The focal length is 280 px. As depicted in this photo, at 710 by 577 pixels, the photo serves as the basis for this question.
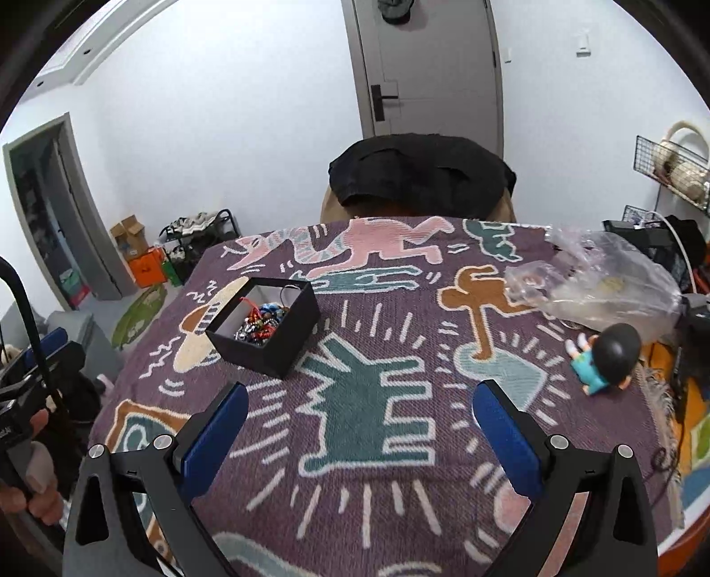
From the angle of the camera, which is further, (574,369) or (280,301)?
(280,301)

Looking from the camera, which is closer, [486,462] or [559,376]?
[486,462]

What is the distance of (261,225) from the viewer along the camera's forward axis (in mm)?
1933

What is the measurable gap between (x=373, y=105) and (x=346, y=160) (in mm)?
992

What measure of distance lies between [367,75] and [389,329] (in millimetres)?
1580

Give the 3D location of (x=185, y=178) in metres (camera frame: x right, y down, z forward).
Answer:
(-1.271, -0.846, 1.679)

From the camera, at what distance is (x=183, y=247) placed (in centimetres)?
183.1

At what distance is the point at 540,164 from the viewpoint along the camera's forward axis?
102.7cm

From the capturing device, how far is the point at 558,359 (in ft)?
0.848

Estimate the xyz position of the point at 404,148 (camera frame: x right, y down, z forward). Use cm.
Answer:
(12.9, -37.5, 66.2)

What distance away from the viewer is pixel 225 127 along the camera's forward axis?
4.802ft

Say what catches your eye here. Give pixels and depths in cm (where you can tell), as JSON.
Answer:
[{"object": "box", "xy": [265, 351], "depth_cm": 27.7}, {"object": "crumpled clear plastic bag", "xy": [597, 284]}, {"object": "small doll", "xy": [606, 360]}, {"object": "jewelry", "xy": [261, 322], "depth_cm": 33.3}]

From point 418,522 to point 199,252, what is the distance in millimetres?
2106

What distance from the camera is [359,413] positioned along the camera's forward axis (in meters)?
0.258

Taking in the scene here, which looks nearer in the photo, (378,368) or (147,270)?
(378,368)

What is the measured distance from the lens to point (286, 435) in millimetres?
246

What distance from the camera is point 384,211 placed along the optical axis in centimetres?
72.5

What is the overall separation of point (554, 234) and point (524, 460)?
41.8cm
